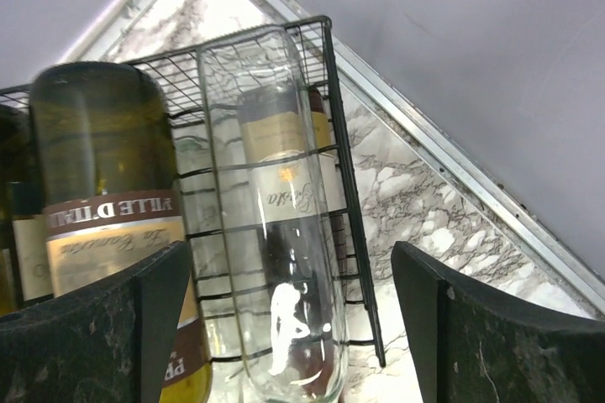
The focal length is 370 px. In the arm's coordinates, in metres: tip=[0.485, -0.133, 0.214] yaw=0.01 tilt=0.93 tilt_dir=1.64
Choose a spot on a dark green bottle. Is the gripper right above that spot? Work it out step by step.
Dark green bottle: at (102, 168)
Spot straight below the gripper: (305, 242)
Gap right in the picture ≈ -0.098 m
Gap up in the picture ≈ 0.039 m
Picture right, in the arm's axes = (cos(yaw), sin(yaw)) = (cos(0.01), sin(0.01)) = (1.000, 0.010)
Picture up, in the arm's axes = (-sin(yaw), cos(yaw)) = (-0.010, 1.000)
Move = gap right · picture right + gap up · picture up = -0.098 · (1.000, 0.010) + 0.039 · (-0.010, 1.000) = (-0.098, 0.038) m
New position = tip + move = (0.485, -0.133) + (-0.098, 0.038) = (0.387, -0.095) m
Distance to move = √((-0.098)² + 0.038²) = 0.105 m
Lined up (within 0.02 m)? 0.105 ≥ 0.02, so no
